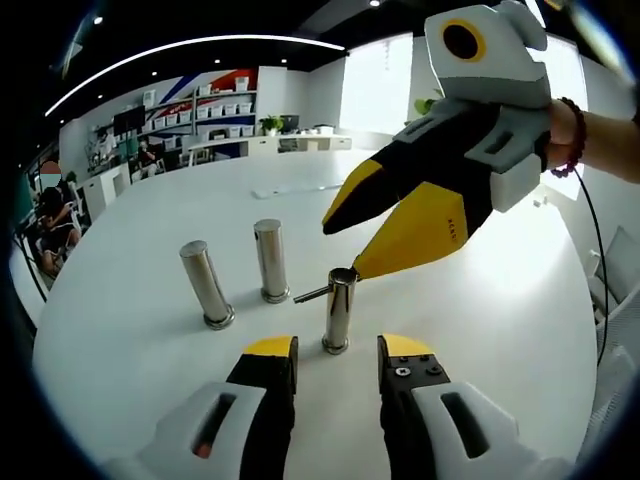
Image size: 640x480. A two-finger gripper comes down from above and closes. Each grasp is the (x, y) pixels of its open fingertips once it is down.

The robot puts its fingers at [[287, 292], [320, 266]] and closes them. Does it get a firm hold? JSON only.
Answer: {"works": false, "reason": "misses"}

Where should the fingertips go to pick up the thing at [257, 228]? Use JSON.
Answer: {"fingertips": [[244, 263], [297, 257]]}

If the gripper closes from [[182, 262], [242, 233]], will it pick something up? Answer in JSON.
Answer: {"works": false, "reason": "misses"}

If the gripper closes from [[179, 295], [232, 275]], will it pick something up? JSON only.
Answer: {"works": true}

